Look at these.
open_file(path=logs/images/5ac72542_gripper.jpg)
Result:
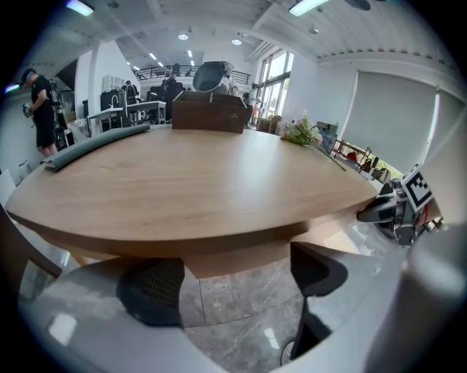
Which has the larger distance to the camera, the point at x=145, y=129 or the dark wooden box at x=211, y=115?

the dark wooden box at x=211, y=115

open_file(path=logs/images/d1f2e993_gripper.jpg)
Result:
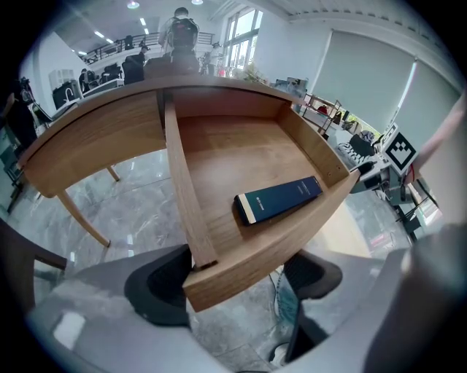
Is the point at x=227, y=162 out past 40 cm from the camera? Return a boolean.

false

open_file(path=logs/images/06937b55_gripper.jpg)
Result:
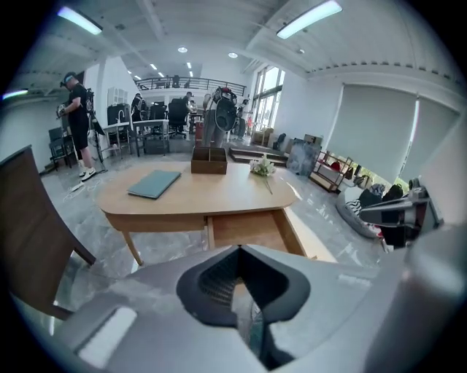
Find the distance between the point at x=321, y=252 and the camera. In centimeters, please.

around 71.3 cm

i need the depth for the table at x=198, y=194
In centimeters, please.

around 40.7 cm

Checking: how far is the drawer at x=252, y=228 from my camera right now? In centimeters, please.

around 44.9 cm

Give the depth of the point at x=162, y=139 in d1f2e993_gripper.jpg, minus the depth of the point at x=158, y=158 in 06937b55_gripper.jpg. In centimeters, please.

-177.7 cm

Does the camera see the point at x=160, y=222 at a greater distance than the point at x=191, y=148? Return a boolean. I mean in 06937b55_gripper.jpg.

false

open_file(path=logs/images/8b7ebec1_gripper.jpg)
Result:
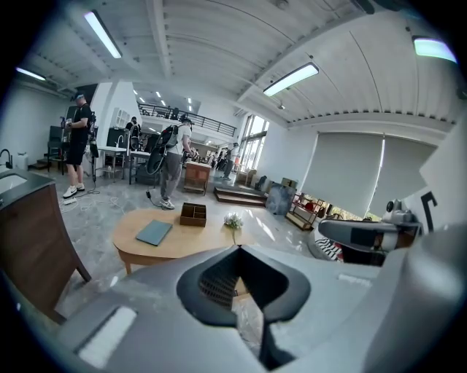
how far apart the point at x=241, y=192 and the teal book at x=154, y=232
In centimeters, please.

around 272.9 cm

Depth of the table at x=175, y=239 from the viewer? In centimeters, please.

around 58.0 cm

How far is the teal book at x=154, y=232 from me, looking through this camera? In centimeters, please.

around 55.9 cm

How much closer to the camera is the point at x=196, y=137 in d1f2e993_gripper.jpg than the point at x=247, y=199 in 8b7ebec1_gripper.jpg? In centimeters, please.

284.2 cm

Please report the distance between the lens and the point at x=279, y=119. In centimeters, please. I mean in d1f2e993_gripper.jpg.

around 31.3 cm

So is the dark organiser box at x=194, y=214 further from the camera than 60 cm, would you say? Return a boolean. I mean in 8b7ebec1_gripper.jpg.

true

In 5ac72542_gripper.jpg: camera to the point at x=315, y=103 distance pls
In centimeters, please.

around 199.8 cm

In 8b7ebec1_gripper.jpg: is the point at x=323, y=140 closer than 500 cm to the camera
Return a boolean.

true

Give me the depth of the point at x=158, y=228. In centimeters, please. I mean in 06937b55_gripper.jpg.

around 35.5 cm

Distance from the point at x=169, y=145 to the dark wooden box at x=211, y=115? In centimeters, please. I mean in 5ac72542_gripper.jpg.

around 18.9 cm

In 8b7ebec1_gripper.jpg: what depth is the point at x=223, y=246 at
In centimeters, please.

around 65.5 cm

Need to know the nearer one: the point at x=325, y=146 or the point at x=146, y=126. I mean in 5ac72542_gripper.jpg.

the point at x=146, y=126

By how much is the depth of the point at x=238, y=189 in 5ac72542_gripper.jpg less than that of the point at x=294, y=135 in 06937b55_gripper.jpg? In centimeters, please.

279.6 cm

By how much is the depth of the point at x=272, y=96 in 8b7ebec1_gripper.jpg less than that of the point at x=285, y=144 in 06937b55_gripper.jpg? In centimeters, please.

112.0 cm

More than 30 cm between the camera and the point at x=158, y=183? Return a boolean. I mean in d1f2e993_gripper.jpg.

true

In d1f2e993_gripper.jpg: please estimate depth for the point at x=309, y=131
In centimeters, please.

around 25.0 cm

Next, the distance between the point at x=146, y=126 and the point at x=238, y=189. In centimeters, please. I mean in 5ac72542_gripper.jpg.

around 28.4 cm

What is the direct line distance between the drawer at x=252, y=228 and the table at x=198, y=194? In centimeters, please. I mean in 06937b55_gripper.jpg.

around 26.3 cm

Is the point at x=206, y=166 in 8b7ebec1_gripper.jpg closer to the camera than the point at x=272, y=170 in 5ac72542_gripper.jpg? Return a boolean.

false

